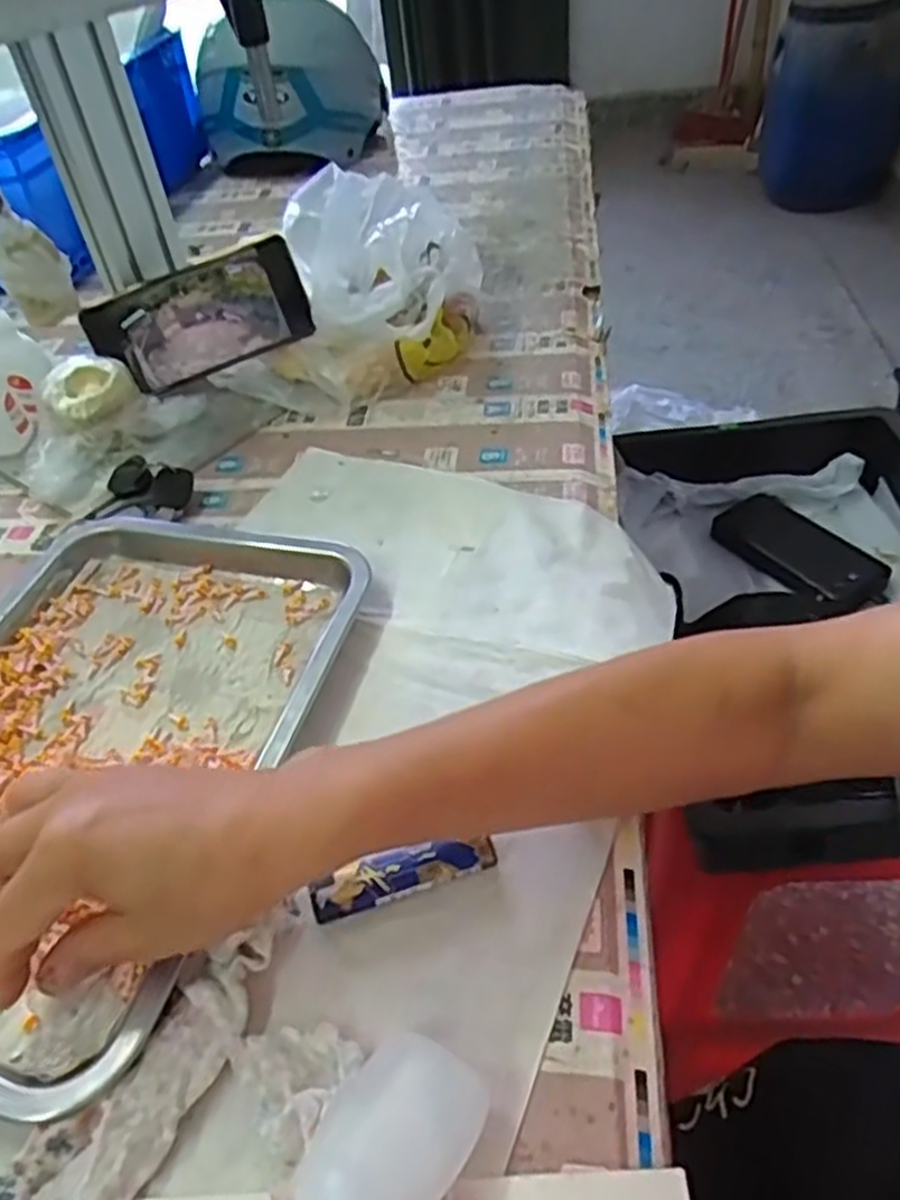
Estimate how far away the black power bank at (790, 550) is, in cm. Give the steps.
Opposite edges: (728, 508), (877, 599)
True size across the line of sight ≈ 16.6 cm
Size in pixels = √((877 - 728)² + (599 - 508)²) = 175 px
Focal length ≈ 840 px
Depth = focal length · true size / size in pixels = 840 · 16.6 / 175 = 79.7 cm
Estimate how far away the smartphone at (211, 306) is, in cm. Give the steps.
Opposite edges: (95, 354), (296, 270)
True size across the line of sight ≈ 16.8 cm
Size in pixels = √((296 - 95)² + (354 - 270)²) = 218 px
Depth = focal length · true size / size in pixels = 840 · 16.8 / 218 = 64.7 cm
